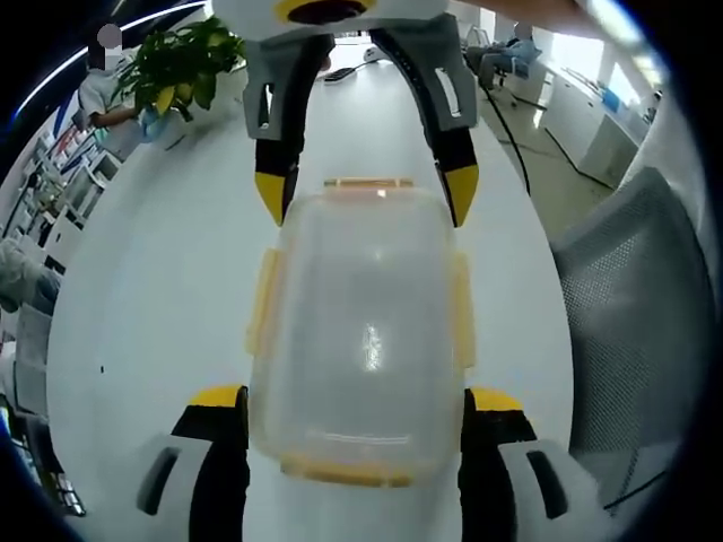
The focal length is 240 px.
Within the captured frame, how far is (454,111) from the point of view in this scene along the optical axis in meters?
0.089

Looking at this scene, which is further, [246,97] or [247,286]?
[247,286]

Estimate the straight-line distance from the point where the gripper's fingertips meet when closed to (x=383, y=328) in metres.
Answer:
0.036

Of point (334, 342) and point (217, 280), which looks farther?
point (217, 280)

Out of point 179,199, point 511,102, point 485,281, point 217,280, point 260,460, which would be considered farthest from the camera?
point 511,102

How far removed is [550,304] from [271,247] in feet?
0.927

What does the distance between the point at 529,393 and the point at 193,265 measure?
0.363 meters

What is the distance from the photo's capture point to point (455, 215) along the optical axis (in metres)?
0.133

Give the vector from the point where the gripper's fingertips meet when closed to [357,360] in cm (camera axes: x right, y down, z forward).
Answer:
(0.2, -0.1, 1.5)

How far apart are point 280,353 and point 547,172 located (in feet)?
6.571

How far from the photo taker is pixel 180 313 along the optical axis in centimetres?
20.6

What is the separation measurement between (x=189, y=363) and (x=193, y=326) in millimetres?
38

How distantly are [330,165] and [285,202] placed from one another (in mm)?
162

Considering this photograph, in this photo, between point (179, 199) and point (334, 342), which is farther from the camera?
point (179, 199)

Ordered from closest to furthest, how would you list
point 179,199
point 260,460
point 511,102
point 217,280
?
point 260,460 < point 217,280 < point 179,199 < point 511,102

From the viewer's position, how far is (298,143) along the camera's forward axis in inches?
4.64

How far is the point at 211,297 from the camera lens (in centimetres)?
21.0

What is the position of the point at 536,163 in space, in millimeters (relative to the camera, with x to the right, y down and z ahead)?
(1332, -871, 1259)

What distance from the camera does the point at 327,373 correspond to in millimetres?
137

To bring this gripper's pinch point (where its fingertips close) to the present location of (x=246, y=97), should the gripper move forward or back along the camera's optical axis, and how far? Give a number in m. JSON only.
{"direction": "back", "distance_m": 0.034}

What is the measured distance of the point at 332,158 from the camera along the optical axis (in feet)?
0.915

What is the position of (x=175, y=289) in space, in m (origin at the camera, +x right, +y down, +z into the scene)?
(-0.213, 0.012, 0.220)

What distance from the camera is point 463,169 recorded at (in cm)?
10.8

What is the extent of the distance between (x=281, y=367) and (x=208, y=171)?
0.358 meters

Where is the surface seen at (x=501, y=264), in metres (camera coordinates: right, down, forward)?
(0.135, -0.014, 0.197)

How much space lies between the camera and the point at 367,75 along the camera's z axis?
1.445ft

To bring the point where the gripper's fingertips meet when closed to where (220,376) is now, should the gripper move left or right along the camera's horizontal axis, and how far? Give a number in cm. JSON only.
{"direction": "left", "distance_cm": 12.0}
